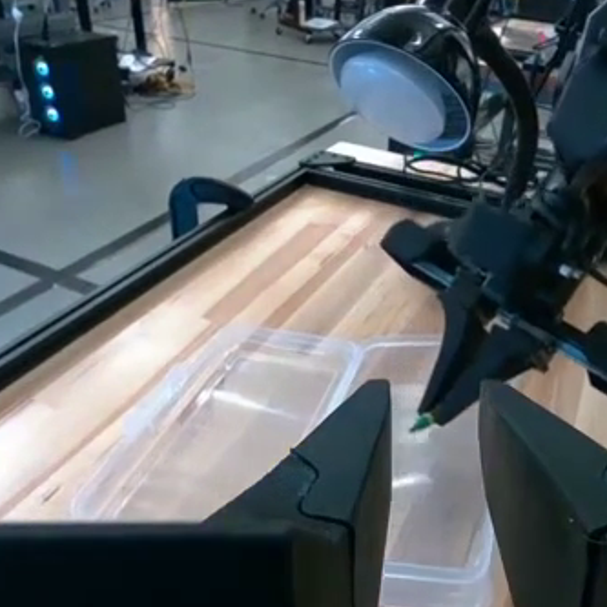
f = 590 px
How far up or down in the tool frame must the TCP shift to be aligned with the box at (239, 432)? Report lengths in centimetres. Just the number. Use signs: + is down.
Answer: 17.5
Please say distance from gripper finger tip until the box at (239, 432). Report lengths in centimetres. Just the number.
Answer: 34.7
